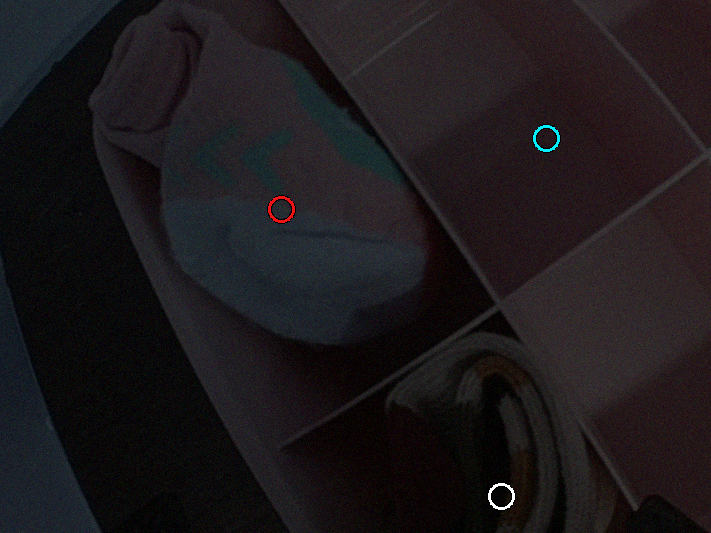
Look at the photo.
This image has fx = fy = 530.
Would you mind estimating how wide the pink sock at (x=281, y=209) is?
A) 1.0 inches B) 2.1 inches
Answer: B)
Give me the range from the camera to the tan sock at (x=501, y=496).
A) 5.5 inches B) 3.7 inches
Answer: B)
